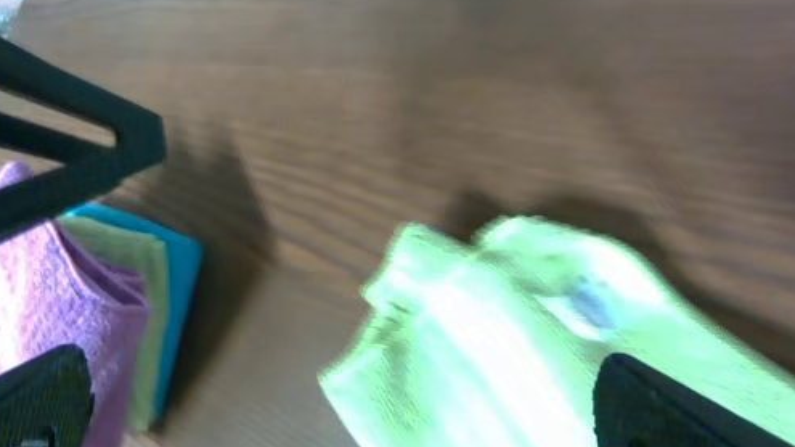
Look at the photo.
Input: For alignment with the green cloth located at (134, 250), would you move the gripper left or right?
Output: left
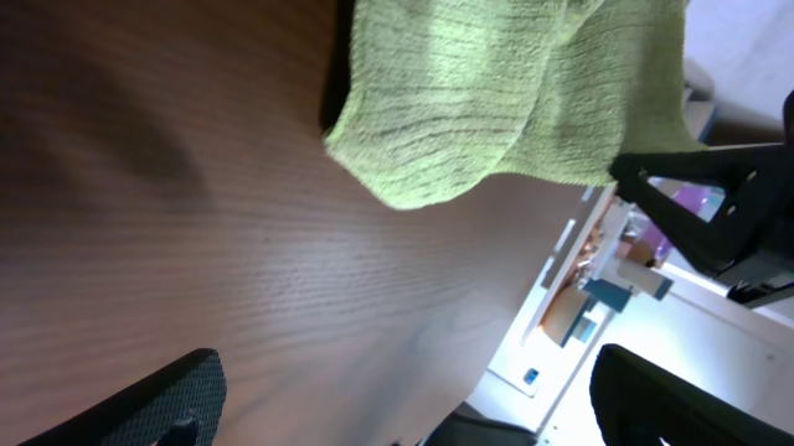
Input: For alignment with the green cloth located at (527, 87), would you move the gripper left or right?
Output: right
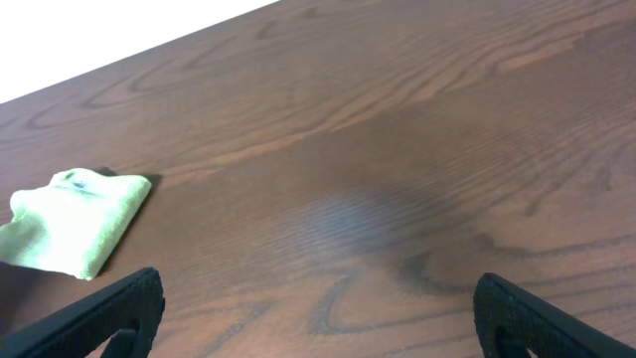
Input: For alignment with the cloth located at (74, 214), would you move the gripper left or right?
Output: left
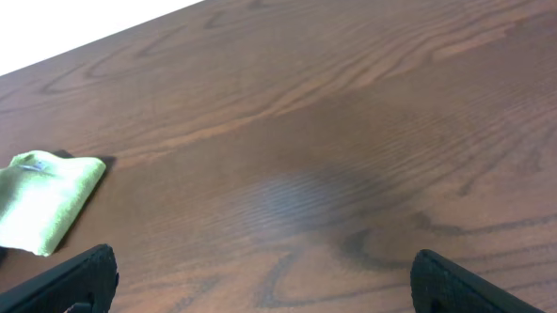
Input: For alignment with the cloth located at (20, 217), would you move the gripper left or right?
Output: left
